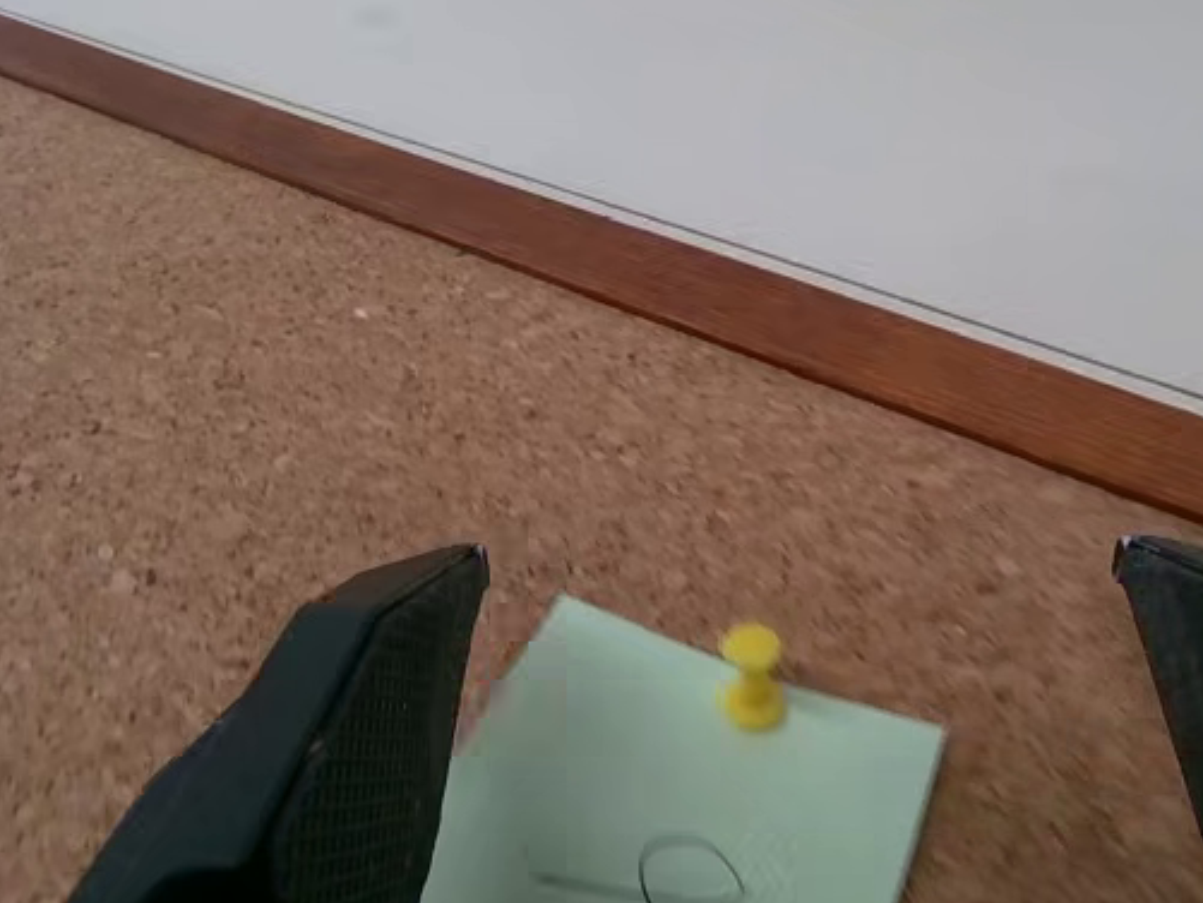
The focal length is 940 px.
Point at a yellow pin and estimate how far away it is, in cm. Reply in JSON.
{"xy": [750, 673], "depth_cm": 11.1}
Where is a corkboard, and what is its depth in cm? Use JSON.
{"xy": [985, 872], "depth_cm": 9.9}
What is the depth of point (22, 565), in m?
0.130
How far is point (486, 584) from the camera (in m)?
0.105
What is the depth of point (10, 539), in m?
0.133
